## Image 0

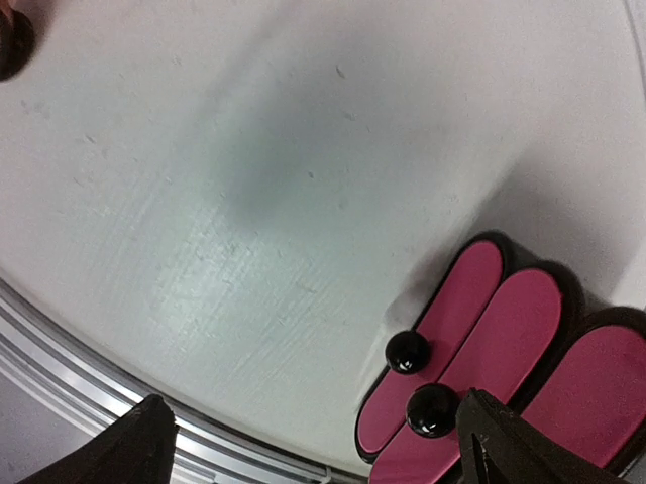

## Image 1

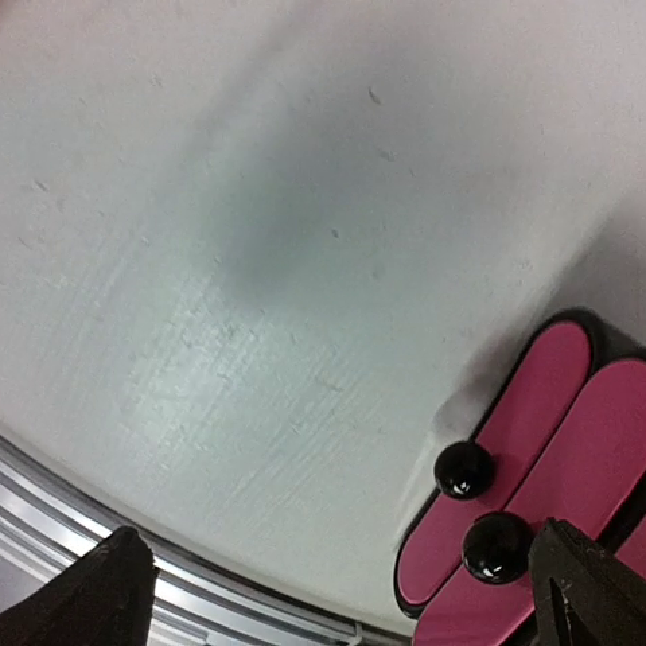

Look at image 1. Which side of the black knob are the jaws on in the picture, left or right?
left
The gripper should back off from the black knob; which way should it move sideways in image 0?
left
